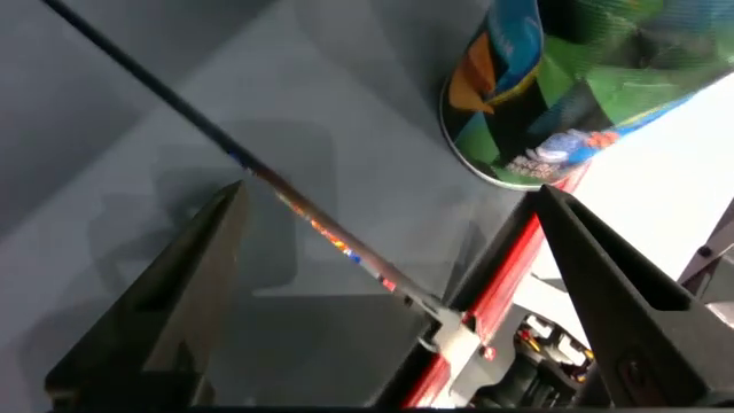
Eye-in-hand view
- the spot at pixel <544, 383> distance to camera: 34.4 inches
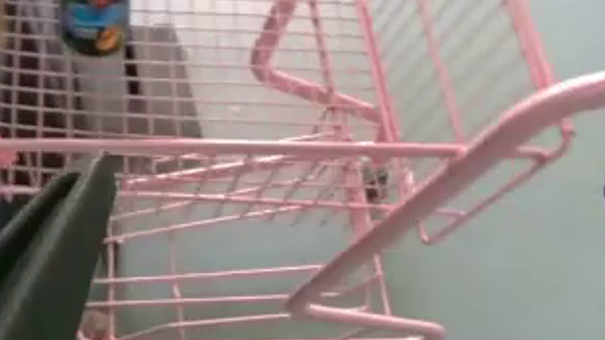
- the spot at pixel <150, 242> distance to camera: 46.9 inches
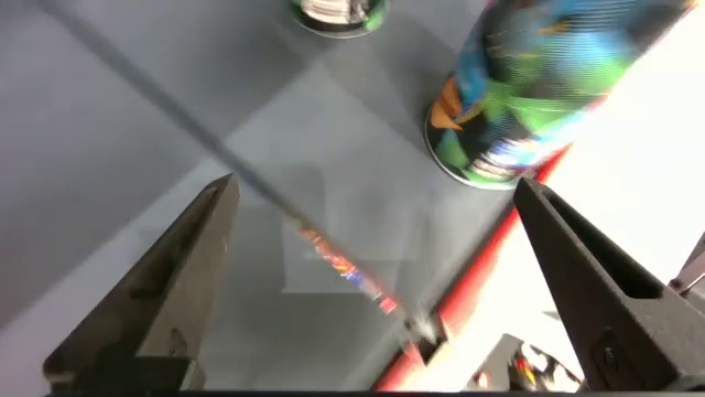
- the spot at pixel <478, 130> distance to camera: 6.1 inches
